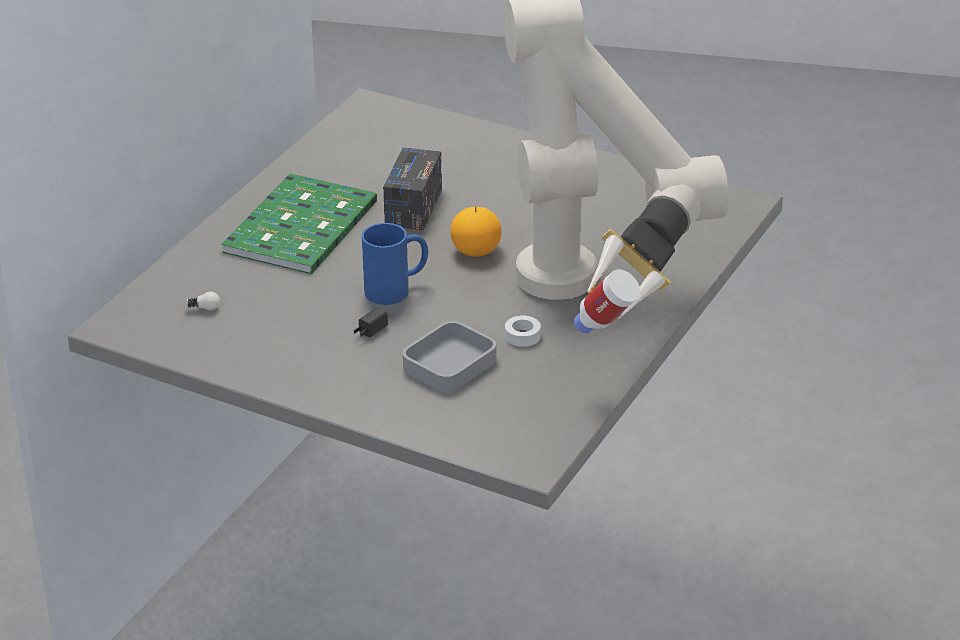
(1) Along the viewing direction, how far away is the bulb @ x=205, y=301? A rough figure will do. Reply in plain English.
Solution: The estimated depth of the bulb @ x=205, y=301 from the camera is 11 ft.
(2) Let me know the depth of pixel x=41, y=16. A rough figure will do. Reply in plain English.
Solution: The range from the camera to pixel x=41, y=16 is 10 ft.
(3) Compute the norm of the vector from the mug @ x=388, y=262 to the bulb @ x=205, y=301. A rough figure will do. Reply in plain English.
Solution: The estimated distance from the bulb @ x=205, y=301 to the mug @ x=388, y=262 is 1 ft.
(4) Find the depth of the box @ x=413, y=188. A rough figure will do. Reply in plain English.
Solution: From the lens, the box @ x=413, y=188 is about 11 ft away.
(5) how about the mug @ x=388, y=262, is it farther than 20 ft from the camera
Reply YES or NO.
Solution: NO
